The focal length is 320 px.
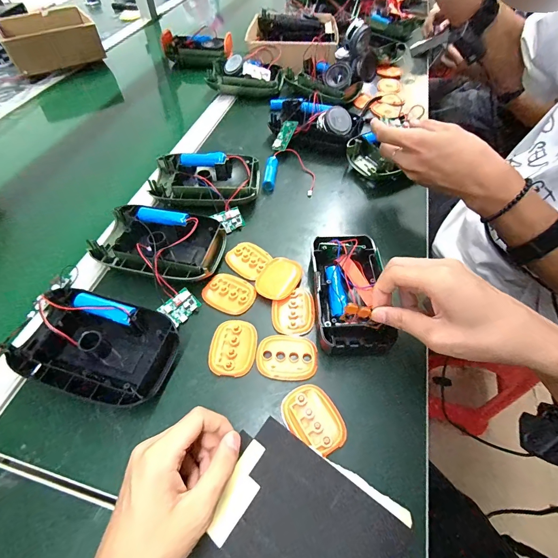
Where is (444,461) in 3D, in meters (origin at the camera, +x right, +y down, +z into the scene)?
(0.458, 0.505, 0.875)

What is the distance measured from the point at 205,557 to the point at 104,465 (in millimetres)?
119

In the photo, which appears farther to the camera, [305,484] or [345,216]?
[345,216]

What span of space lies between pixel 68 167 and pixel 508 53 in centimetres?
101.9

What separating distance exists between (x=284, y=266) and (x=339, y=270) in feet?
0.227

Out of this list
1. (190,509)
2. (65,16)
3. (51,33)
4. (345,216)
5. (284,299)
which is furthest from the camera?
(65,16)

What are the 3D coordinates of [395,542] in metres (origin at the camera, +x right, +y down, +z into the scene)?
(0.090, 0.204, 0.244)

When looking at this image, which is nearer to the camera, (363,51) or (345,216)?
(345,216)

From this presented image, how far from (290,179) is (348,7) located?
2.473 ft

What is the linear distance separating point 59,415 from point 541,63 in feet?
2.825

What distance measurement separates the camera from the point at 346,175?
0.522 m

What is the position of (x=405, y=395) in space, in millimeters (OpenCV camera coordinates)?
(126, 116, 314)

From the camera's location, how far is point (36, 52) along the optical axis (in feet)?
2.376

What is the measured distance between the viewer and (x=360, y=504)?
0.844ft

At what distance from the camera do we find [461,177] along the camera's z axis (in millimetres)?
362

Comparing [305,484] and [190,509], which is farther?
[305,484]

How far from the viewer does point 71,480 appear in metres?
0.277

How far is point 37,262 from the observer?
0.775m

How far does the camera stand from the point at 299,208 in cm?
48.3

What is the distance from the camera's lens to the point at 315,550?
0.241 metres

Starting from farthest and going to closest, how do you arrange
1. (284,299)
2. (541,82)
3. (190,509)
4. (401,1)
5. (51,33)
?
(401,1) → (51,33) → (541,82) → (284,299) → (190,509)

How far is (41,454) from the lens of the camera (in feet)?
0.944

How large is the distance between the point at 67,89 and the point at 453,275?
980mm
